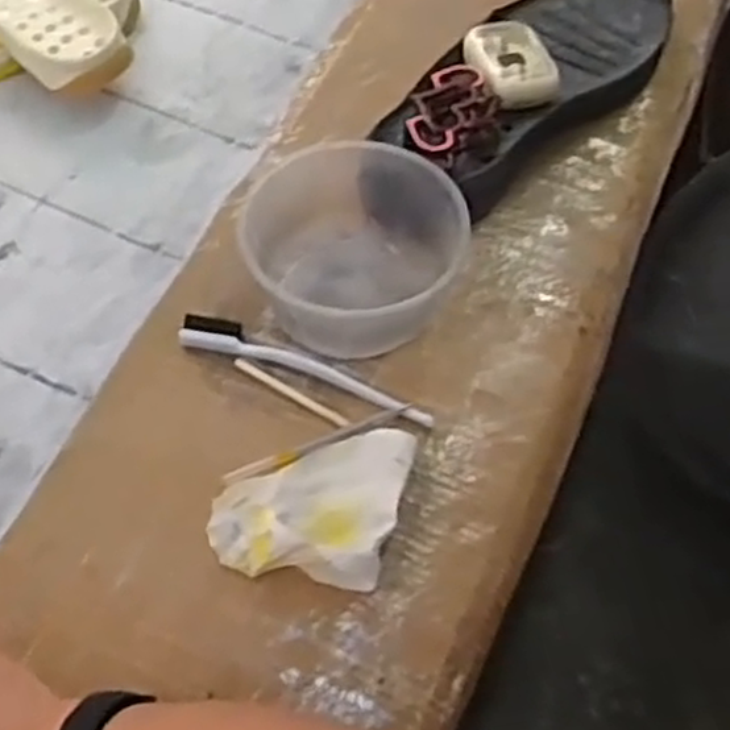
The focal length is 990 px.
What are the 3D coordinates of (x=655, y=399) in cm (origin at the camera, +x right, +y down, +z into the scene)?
(38.4, 4.6, 133.7)

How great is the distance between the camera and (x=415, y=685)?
525 millimetres

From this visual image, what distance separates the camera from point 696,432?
1332 mm

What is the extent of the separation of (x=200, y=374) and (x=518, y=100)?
298 mm

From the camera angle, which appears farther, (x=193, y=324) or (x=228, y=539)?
(x=193, y=324)

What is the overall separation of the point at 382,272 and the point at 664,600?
801 mm

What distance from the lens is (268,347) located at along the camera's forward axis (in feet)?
2.050

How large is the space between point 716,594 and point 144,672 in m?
0.947

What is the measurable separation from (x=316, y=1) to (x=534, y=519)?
0.519 metres

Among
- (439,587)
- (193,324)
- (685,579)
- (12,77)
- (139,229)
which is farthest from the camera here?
(685,579)

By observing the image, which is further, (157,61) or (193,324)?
(157,61)

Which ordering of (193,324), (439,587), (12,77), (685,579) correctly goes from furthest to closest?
(685,579) → (12,77) → (193,324) → (439,587)

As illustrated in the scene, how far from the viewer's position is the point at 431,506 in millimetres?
580

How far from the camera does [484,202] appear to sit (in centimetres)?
69.8

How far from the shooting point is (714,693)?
4.000 feet

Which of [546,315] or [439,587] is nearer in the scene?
[439,587]

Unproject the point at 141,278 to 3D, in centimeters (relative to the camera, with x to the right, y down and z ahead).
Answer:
(-16.1, -6.2, 70.2)

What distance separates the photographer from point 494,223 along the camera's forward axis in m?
0.700

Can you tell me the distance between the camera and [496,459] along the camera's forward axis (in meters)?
0.598

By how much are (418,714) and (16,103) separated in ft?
1.877

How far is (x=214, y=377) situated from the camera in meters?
0.613

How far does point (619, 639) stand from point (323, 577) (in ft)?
2.744

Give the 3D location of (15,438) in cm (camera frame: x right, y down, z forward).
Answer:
(-22.7, 4.8, 62.9)
